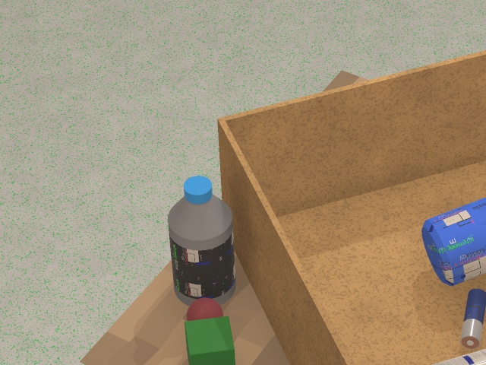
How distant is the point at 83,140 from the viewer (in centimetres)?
299.8

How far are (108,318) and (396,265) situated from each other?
1.02 m

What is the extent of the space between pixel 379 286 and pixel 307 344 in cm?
19.9

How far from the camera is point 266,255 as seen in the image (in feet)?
5.27

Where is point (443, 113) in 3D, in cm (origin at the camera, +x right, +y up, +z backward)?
(23.2, 8.0, -177.3)

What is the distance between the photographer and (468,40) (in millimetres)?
3187

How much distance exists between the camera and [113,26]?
326.3cm

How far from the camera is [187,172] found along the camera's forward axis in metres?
2.92

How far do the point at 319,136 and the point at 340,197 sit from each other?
108 millimetres

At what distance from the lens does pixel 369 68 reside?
3.13 metres

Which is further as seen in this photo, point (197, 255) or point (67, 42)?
point (67, 42)

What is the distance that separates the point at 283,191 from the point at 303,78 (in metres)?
1.37

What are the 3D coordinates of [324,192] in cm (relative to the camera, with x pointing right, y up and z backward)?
(9.5, -1.2, -179.2)

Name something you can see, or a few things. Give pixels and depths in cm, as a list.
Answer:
- bottle (202, 244): 162.5 cm
- block (209, 341): 159.6 cm

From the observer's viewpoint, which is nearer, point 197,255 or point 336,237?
point 197,255

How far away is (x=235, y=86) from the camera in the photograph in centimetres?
310.3

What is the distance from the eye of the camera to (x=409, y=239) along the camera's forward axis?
1758 mm

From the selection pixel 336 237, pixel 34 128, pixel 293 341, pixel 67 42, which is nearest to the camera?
pixel 293 341
